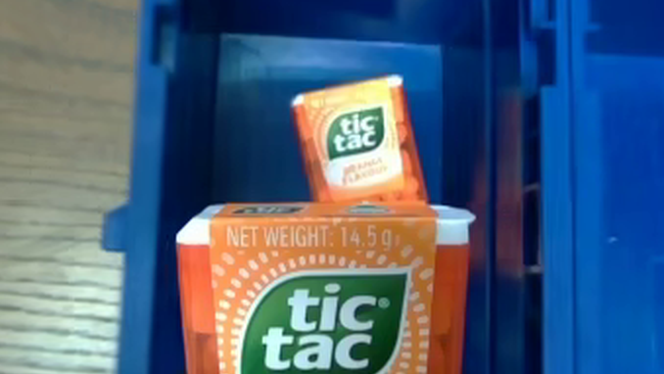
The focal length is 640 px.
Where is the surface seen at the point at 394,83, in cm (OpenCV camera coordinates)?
(2.0, -3.3, 20.1)

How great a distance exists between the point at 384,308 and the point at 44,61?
0.604 feet

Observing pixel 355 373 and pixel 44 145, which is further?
pixel 44 145

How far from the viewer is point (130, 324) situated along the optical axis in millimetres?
128

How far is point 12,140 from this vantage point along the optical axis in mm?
211

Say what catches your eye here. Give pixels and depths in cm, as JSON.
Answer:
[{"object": "orange candy box", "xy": [326, 365], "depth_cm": 7.6}]

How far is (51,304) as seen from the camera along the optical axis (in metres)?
0.206

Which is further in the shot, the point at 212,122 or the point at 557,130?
the point at 212,122

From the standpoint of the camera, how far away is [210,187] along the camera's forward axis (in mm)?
203

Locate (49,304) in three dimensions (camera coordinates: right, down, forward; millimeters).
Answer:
(-93, 39, 205)

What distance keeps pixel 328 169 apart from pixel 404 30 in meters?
0.054

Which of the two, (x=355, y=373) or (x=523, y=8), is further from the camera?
(x=523, y=8)

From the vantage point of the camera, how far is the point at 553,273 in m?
0.137

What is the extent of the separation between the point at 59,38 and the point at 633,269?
212 mm

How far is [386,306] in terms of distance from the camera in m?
0.076

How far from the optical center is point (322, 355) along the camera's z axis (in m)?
0.076

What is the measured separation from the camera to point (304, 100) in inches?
7.82

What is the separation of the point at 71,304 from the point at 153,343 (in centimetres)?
9.1
